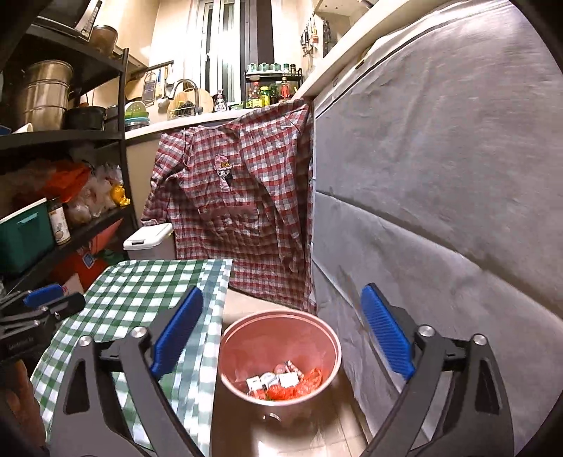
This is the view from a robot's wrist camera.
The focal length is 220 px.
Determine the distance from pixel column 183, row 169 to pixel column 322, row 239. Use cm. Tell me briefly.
The distance is about 70.8 centimeters.
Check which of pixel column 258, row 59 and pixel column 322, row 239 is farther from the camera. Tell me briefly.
Pixel column 258, row 59 lies farther out.
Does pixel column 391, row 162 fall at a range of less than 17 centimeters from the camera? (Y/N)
N
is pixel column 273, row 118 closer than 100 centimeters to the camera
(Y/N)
Y
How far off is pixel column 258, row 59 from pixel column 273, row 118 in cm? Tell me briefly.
Around 117.8 centimeters, point to point.
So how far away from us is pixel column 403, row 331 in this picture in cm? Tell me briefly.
7.2 centimeters, roughly.
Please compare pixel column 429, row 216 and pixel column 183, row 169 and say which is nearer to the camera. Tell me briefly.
Should be pixel column 429, row 216.
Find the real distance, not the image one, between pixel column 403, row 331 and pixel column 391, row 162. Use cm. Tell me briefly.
They're about 20.5 centimeters apart.
